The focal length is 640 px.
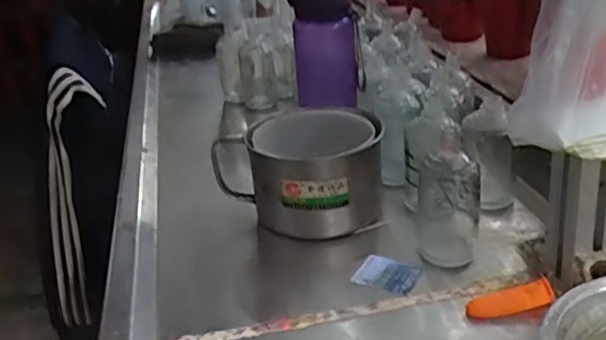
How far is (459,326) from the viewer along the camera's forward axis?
502mm

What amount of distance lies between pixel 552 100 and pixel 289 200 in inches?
11.27

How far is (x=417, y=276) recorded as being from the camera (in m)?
0.56

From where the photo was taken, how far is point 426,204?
23.34 inches

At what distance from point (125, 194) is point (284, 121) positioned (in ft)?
0.69

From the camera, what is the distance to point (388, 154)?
713 millimetres

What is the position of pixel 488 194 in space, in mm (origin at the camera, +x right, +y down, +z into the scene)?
(194, 25, 670)

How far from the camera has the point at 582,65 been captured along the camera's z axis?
0.36 m

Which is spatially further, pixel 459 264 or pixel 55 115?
pixel 55 115

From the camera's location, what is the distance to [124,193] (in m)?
0.74

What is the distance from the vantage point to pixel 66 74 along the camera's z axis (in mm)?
1016

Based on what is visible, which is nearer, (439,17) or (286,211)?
(286,211)

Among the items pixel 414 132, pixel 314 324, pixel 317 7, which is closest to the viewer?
pixel 314 324

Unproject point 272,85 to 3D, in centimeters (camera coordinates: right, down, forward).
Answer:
(-4.9, -13.5, 102.1)

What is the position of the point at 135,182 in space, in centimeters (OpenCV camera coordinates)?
(-19.5, 1.4, 75.0)

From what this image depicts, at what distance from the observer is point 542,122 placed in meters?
0.40

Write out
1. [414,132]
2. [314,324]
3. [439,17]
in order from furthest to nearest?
[439,17]
[414,132]
[314,324]

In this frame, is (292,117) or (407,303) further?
(292,117)

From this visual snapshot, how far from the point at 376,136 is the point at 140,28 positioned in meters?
0.98

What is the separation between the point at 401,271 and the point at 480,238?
0.280 feet

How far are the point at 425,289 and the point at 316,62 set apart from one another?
0.33 metres

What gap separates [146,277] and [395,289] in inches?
10.04

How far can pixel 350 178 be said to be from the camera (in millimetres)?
609
